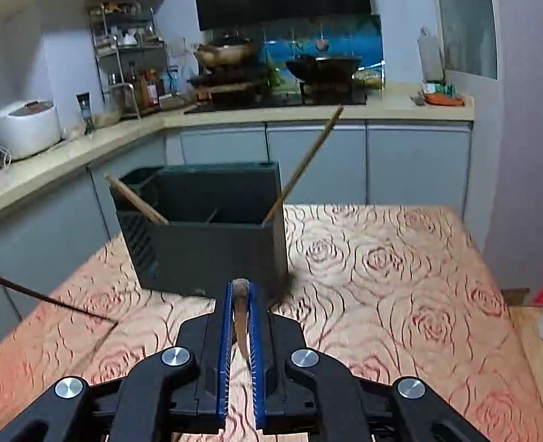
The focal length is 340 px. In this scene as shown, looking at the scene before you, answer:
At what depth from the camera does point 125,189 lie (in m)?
0.376

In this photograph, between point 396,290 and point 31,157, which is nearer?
point 396,290

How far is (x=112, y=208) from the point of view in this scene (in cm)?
107.6

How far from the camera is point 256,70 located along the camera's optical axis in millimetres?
1416

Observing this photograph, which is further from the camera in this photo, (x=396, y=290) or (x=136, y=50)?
(x=136, y=50)

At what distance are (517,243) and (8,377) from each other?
1238mm

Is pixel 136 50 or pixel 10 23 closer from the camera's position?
pixel 10 23

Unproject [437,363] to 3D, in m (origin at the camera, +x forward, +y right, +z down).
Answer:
(0.306, 0.177, 0.149)

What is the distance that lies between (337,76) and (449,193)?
63.4 cm

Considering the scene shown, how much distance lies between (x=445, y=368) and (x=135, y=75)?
1682mm

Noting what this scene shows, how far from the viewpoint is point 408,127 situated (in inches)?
42.43

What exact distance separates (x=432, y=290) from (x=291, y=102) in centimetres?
103.2

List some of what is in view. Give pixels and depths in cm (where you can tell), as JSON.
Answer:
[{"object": "table", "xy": [398, 300], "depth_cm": 40.5}, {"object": "pale yellow chopstick", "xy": [241, 328]}, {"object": "dark chopstick", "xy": [44, 297]}]

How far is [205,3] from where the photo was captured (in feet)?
4.700

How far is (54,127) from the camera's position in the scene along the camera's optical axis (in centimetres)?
109.2

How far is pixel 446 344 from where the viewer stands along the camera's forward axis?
326mm

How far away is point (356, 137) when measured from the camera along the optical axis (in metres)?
1.146

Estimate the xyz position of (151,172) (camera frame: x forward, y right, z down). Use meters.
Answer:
(0.461, -0.170, -0.069)
